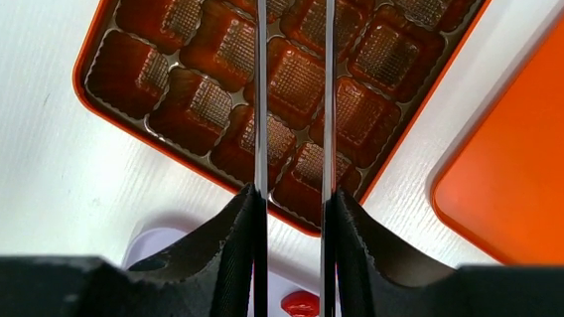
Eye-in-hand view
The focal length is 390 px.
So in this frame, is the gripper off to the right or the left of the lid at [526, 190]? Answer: Left.
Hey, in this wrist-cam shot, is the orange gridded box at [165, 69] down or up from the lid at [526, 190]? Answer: Up.
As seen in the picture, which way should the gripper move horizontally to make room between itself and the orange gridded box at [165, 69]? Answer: Right.
